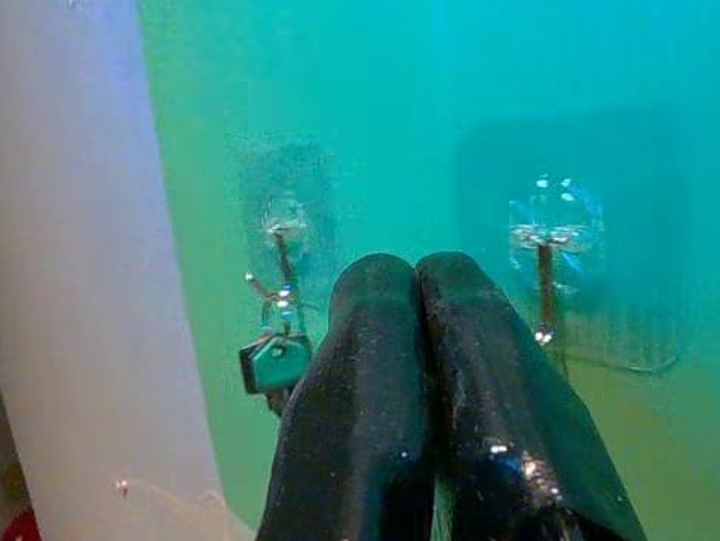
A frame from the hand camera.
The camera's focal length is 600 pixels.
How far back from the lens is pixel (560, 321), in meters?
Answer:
Somewhere near 0.13 meters.
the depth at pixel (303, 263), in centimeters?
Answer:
About 20 centimeters from the camera.
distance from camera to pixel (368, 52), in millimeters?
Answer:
Approximately 156 millimeters.
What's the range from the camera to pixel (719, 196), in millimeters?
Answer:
Pixel (719, 196) sits about 106 millimeters away.
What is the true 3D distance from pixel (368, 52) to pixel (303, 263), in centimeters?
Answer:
Looks like 8 centimeters.
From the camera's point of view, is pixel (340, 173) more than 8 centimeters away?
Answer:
Yes.
